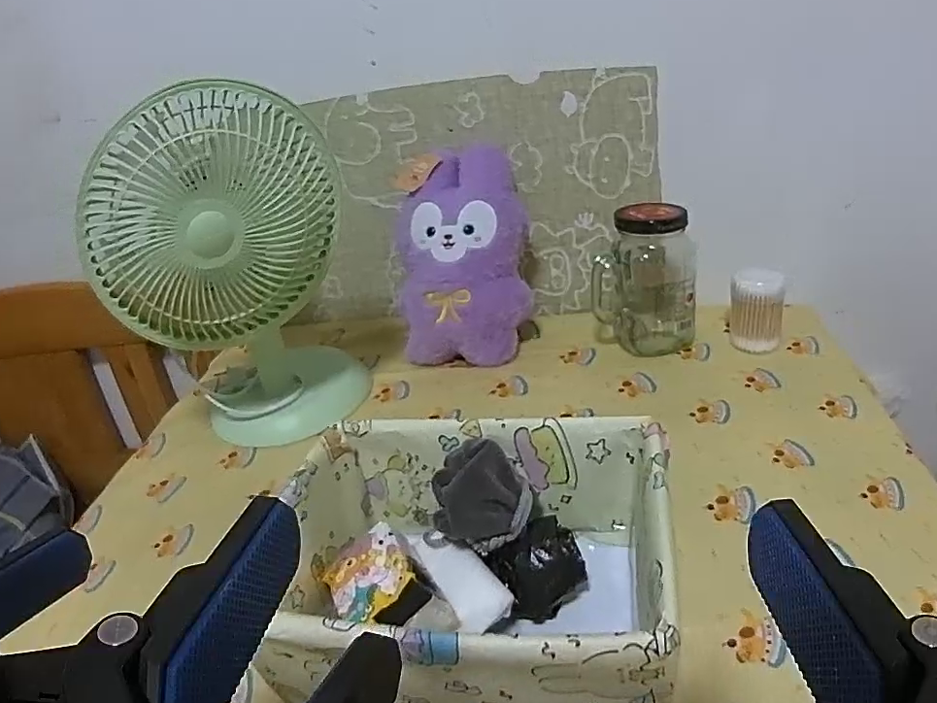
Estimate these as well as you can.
Is the purple plush rabbit at (465,299)'s width bigger than 5.6 cm?
Yes

Depth check: which is nearer the camera, the green table fan at (206,224) or the purple plush rabbit at (465,299)? Tell me briefly.
The closer one is the green table fan.

What's the physical length of the purple plush rabbit at (465,299)? Tell me briefly.
Roughly 22.2 cm.

